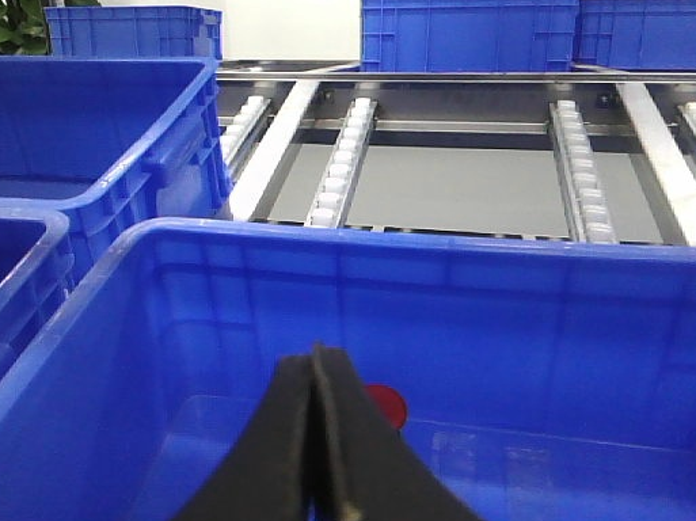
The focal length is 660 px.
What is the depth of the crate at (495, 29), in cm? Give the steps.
Physical span ≈ 37.8 cm
Edge pixels: (361, 30), (574, 30)
Span in the image = 574 - 361 = 213 px
Distance from the camera = focal length × physical span / span in the image = 660 × 37.8 / 213 = 117.1 cm
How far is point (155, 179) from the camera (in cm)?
56.6
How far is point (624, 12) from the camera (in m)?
1.37
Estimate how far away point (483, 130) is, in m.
0.97
